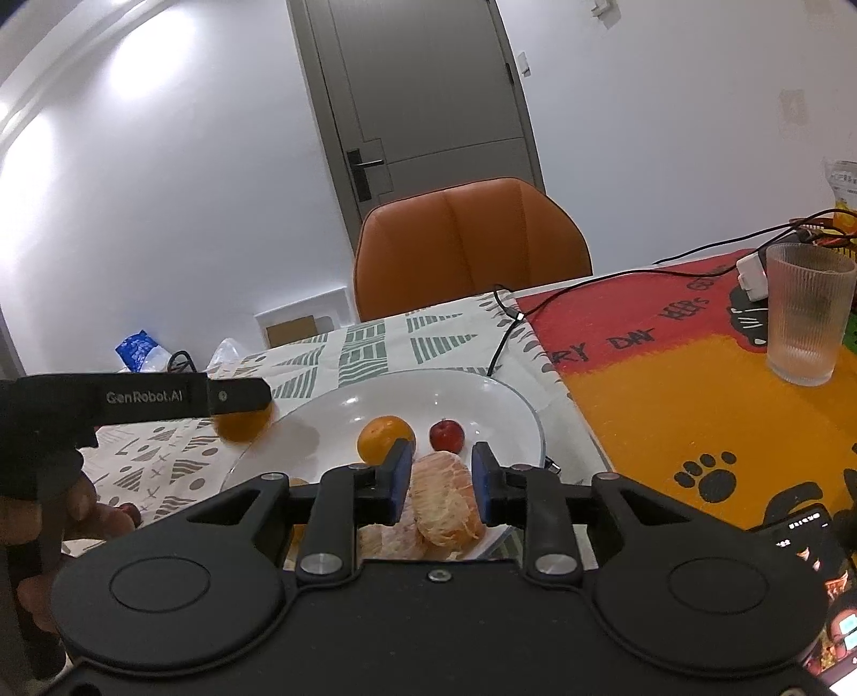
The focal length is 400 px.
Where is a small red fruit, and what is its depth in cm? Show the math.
Position in the image: (444, 436)
Opposite edges: (429, 433), (464, 438)
Size in pixels = √((464 − 429)² + (438 − 433)²) = 35 px
Actual size ≈ 2.3 cm
Distance = focal length × actual size / size in pixels = 400 × 2.3 / 35 = 26.3 cm
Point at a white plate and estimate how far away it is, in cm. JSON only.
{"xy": [314, 440], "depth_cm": 29.0}
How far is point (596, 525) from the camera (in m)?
0.079
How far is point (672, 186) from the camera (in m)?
0.780
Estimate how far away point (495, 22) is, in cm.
132.0
